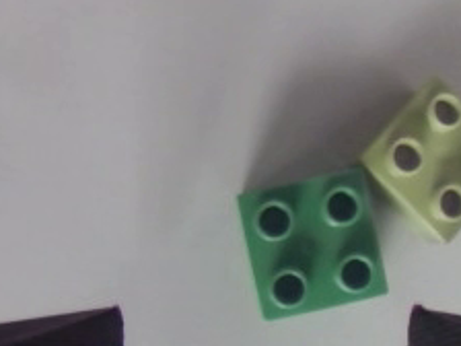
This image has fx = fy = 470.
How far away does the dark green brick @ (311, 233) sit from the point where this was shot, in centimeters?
~11.0 centimeters
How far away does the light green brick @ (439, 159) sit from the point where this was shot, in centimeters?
~11.1 centimeters
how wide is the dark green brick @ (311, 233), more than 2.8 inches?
No
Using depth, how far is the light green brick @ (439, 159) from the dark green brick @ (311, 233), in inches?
~1.4 inches
